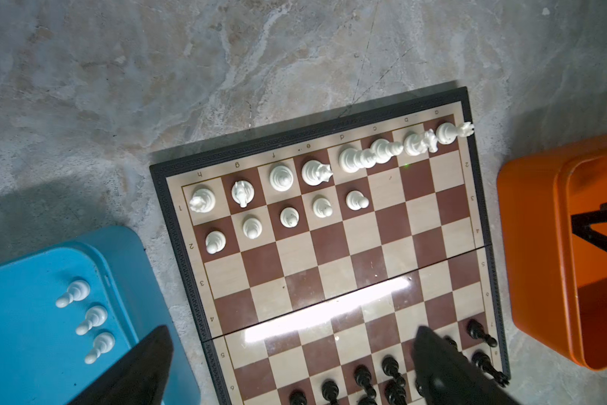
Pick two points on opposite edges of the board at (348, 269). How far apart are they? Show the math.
Real size: about 28.6 cm
Endpoints: (192, 308), (489, 235)
Apparent size = sqrt((489 - 192)^2 + (308 - 235)^2) = 306 px
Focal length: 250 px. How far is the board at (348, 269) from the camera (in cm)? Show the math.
Depth = focal length * real size / apparent size = 250 * 28.6 / 306 = 23.4 cm
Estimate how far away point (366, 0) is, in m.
0.23
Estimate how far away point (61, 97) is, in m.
0.20
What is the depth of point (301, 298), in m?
0.23
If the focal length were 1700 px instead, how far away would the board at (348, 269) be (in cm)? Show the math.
Depth = focal length * real size / apparent size = 1700 * 28.6 / 306 = 158.9 cm
